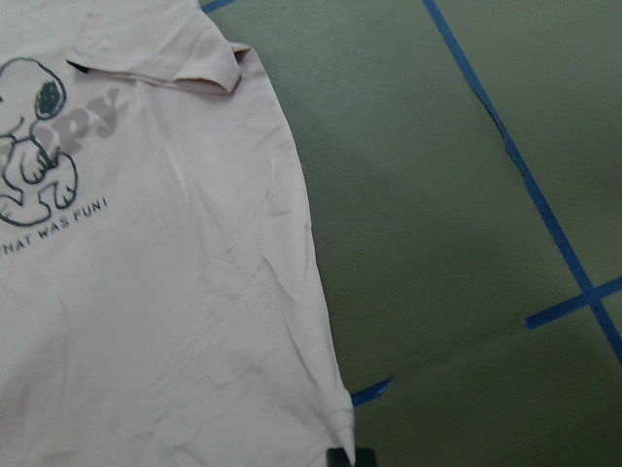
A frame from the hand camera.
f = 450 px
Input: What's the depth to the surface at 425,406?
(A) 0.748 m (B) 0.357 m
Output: (B)
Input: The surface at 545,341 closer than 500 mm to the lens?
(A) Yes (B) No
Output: (A)
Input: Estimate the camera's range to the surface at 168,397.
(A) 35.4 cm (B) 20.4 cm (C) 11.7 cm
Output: (A)
